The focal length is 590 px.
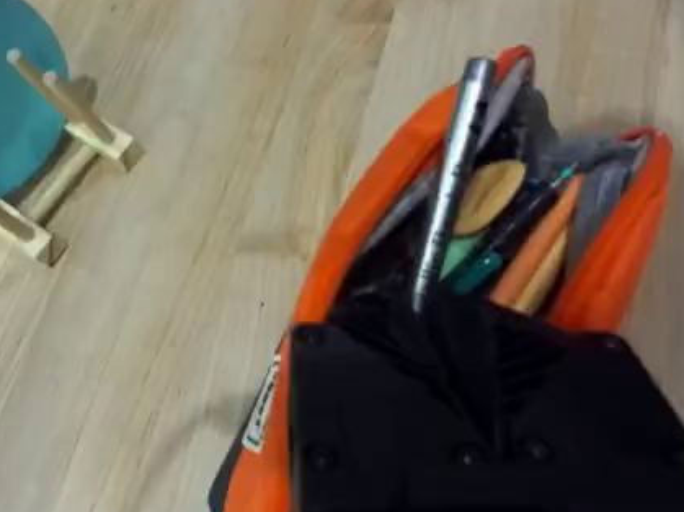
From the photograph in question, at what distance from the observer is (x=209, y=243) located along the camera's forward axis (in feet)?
0.992

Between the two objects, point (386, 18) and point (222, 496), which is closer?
point (222, 496)

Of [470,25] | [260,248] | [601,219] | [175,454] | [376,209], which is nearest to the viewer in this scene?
[376,209]

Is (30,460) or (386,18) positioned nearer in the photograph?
(30,460)

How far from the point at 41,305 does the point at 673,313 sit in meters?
0.300

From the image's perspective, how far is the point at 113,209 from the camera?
0.315 m

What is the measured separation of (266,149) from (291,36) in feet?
0.244

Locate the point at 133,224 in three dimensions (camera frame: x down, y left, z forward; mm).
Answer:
(-17, 113, 311)

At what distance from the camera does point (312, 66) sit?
334 mm

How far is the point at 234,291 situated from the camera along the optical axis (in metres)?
0.292

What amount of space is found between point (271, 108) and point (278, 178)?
44 mm

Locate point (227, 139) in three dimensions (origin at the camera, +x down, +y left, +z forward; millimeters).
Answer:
(-64, 63, 323)

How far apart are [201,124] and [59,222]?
3.79 inches

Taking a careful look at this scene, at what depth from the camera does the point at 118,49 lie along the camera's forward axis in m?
0.354

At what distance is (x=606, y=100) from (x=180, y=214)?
0.222 m

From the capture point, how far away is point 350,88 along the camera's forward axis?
326mm

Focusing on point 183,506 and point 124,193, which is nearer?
point 183,506

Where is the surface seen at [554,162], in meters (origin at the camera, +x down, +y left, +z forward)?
(-0.039, -0.088, 0.261)

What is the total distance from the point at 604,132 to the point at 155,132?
23.3 centimetres

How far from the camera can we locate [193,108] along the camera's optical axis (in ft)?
1.091

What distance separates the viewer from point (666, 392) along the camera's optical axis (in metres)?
0.259

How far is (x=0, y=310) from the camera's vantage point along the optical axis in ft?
0.986

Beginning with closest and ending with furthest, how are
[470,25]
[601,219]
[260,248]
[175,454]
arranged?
[601,219], [175,454], [260,248], [470,25]
